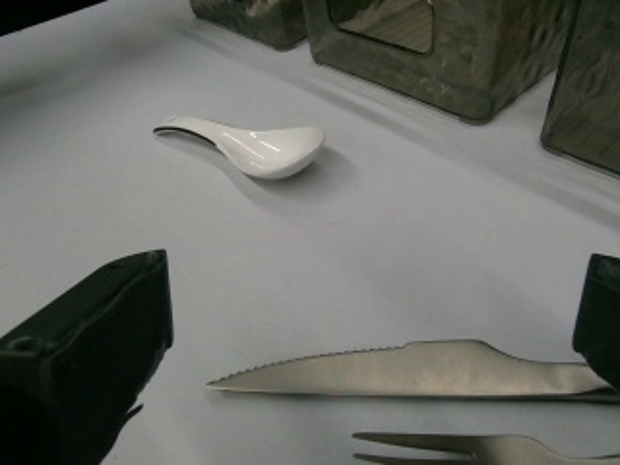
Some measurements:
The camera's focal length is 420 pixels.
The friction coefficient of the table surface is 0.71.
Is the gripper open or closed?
Open

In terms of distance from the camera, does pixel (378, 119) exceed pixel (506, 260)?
yes

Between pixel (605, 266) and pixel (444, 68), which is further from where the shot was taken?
pixel (444, 68)

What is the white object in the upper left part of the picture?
A spoon

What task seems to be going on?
A gripper seems to be picking up or sorting tableware on a white surface.

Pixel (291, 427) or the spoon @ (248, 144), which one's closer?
pixel (291, 427)

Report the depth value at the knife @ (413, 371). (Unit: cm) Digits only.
14.3

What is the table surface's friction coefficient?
0.71

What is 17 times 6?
17 times 6 is 102.

